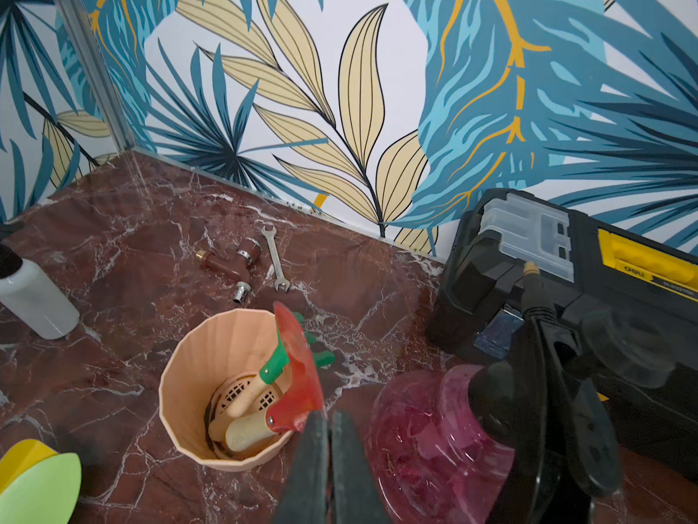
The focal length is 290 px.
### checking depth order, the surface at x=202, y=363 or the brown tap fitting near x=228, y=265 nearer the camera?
surface at x=202, y=363

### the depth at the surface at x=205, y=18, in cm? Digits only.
46.6

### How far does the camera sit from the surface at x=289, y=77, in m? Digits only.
0.488

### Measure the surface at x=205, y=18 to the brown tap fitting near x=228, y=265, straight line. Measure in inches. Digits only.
15.1

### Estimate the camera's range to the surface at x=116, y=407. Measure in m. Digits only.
0.340

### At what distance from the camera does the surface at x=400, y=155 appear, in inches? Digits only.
20.4

